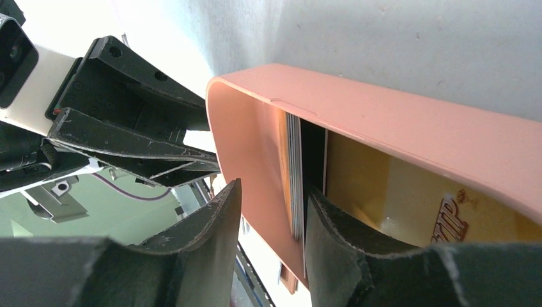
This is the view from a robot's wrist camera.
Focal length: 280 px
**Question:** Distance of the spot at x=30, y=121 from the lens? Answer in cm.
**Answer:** Depth: 17.2 cm.

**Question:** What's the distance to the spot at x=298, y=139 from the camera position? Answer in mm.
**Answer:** The spot at x=298, y=139 sits about 126 mm away.

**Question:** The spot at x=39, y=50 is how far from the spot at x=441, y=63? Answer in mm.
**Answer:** Just about 226 mm.

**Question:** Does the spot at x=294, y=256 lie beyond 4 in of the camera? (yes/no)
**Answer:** yes

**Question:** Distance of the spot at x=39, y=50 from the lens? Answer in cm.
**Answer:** Looks like 17.5 cm.

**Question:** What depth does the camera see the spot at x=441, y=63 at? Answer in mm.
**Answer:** Estimated at 90 mm.

